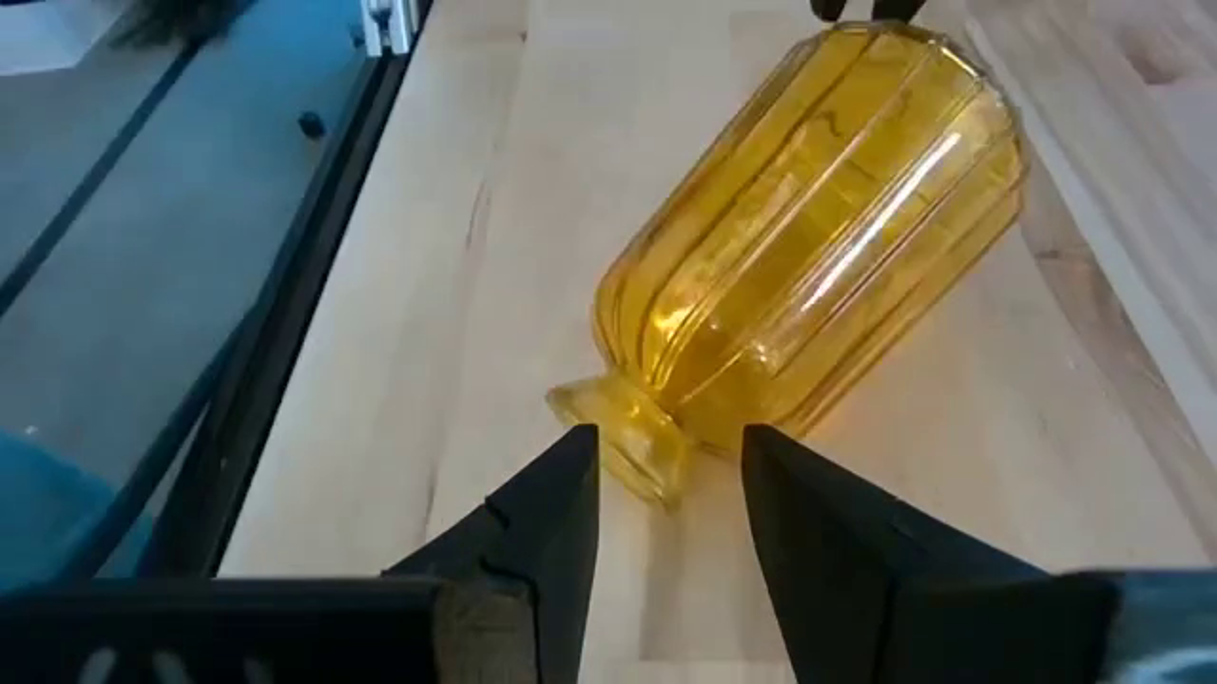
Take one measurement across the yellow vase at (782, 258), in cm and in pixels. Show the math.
True size ≈ 5.5 cm
Edge pixels: (691, 172), (881, 352)
Size in pixels = √((881 - 691)² + (352 - 172)²) = 262 px
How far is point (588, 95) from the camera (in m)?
0.25
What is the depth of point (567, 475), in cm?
8.3
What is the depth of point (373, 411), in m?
0.17
